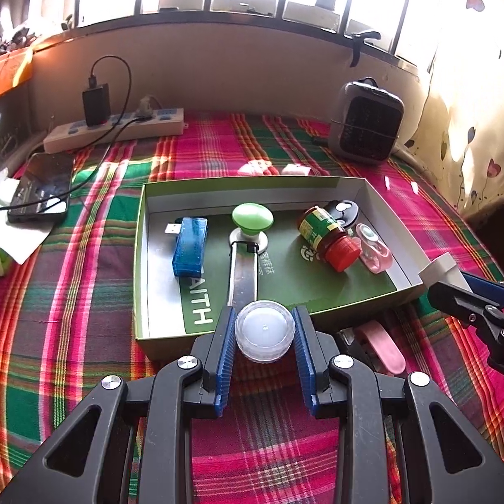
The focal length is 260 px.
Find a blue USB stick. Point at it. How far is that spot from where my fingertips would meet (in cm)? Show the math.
Where the fingertips would meet: pixel (261, 313), depth ≈ 13.1 cm
Blue USB stick: pixel (190, 245), depth ≈ 19.3 cm
Forward = object depth - fingertip depth = 19.3 - 13.1 = 6.2 cm
Right of the fingertips ≈ -5.5 cm
Down from the fingertips ≈ -3.6 cm
Straight-line distance = √(forward² + right² + down²) = √(6.2² + (-5.5)² + (-3.6)²) = 9.0 cm
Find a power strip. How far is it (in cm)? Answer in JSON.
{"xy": [167, 122], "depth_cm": 34.7}
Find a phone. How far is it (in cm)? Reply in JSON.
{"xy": [47, 176], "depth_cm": 22.7}
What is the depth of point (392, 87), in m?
0.47
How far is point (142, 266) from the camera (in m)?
0.17
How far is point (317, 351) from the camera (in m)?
0.08
